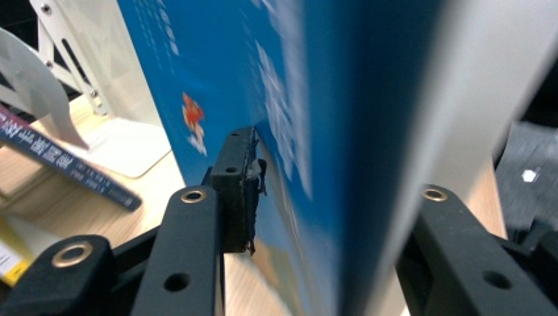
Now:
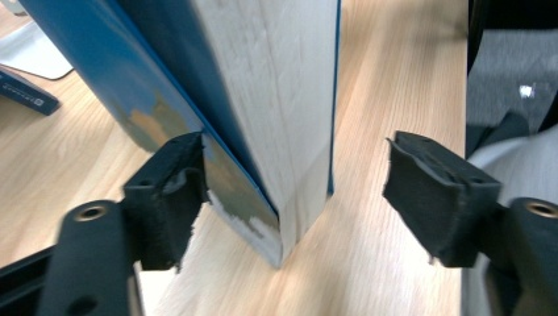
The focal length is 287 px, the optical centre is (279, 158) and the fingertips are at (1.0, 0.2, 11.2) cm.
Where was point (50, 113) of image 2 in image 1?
[133, 211]
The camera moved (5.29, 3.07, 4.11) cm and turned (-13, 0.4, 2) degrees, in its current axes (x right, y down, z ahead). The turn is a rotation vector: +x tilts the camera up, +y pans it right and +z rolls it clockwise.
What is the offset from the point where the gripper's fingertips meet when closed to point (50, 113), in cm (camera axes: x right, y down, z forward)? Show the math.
In image 1: (133, 211)
Lens distortion: small
Corrected for the turn = (133, 211) rotated by (13, -0.4, -2) degrees = (134, 150)
Disparity in x = 134 - 50 = 84 px
Pixels from centre = 134 - 279 = -145 px
Depth = (focal length · move right - pixels from centre · move ahead) / disparity = (287 · 5.29 - (-145) · 4.11) / 84 = (1518.23 - (-595.95)) / 84 = 2114.18 / 84 = 25.2 cm
Right of the camera ≈ -20.3 cm
Down from the camera ≈ -4.0 cm
From the fingertips = (right, down, depth) - fingertips = (-20.3, -4.0, 25.2) - (1.0, 0.2, 11.2) = (-21.3, -4.2, 14.0) cm
Between the fingers? no
